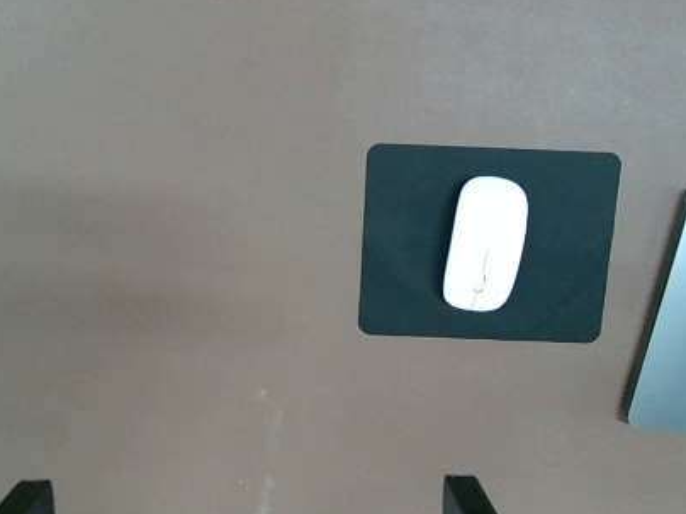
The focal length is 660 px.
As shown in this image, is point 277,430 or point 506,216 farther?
point 277,430

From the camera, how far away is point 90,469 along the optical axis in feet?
1.944

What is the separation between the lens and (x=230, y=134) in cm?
53.5

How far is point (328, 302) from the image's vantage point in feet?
1.869

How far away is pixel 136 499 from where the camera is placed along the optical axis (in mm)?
602

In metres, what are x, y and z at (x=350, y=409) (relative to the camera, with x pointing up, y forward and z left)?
(-0.136, 0.592, -0.006)

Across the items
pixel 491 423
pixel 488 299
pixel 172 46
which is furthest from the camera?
pixel 491 423

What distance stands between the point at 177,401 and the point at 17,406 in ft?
0.480

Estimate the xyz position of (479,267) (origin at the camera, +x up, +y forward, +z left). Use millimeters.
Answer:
(-8, 556, -112)

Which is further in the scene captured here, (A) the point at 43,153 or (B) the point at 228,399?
(B) the point at 228,399

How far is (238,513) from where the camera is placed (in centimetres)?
60.9

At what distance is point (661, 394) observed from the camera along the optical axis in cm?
59.5

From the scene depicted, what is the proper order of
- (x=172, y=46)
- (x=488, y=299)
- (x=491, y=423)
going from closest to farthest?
(x=172, y=46) < (x=488, y=299) < (x=491, y=423)

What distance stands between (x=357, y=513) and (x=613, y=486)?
235mm

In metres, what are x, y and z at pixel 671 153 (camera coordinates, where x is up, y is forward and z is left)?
(0.085, 0.557, -0.269)

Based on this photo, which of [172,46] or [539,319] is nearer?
[172,46]

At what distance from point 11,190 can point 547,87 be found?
0.453m

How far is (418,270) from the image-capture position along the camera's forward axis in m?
0.567

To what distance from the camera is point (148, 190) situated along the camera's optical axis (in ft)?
1.775

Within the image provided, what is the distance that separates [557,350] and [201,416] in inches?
12.59

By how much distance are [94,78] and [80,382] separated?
0.266 m

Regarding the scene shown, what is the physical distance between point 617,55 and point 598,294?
0.198 m

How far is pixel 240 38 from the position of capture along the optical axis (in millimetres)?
519
